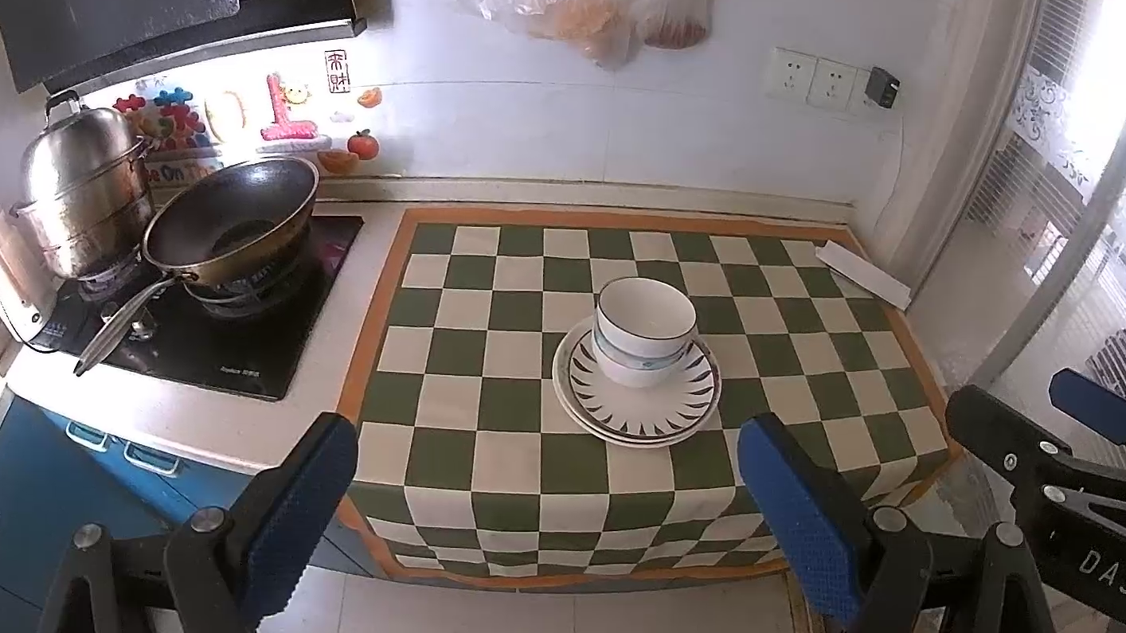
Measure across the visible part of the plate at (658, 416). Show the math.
True size ≈ 20.0 cm
Edges: (552, 371), (717, 404)
Size in the image = √((717 - 552)² + (404 - 371)²) = 168 px
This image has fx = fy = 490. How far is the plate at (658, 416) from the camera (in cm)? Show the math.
Distance from the camera = focal length × true size / size in the image = 490 × 20.0 / 168 = 58.3 cm
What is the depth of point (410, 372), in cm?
60.8
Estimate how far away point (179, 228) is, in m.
0.640
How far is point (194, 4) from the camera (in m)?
0.433
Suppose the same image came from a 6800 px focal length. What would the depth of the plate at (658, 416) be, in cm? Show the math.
Distance from the camera = focal length × true size / size in the image = 6800 × 20.0 / 168 = 809.5 cm
